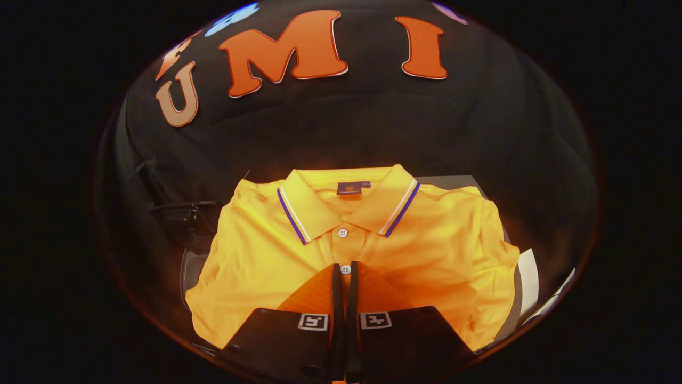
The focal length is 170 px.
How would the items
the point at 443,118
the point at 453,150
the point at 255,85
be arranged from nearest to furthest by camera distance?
the point at 255,85
the point at 443,118
the point at 453,150

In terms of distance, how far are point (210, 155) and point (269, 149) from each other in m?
0.302

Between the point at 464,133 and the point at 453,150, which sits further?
the point at 453,150

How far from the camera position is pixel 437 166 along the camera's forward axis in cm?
66.1

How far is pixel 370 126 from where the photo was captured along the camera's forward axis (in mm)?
524

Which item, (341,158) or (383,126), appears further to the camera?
(341,158)

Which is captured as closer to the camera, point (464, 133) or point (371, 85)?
point (371, 85)

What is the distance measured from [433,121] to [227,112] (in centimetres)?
73.2

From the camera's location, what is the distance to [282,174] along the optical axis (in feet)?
2.163

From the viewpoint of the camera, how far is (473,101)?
16.03 inches

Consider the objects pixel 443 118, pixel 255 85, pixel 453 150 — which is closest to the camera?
pixel 255 85

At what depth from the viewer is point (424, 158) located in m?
0.633

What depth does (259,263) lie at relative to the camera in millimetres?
155

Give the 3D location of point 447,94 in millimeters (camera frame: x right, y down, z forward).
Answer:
(353, -400, 408)

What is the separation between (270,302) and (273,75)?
1.954 ft

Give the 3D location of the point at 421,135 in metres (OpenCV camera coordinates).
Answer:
(0.278, -0.251, 0.550)

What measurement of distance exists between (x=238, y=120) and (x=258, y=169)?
25.2 centimetres

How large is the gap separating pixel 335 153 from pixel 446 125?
17.44 inches

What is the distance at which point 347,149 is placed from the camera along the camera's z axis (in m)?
0.591

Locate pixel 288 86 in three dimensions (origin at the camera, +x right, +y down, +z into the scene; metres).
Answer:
(-0.173, -0.375, 0.391)

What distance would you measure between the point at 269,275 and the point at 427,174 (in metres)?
0.732

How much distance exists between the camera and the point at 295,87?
0.400 m

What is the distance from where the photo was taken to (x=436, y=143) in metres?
0.577
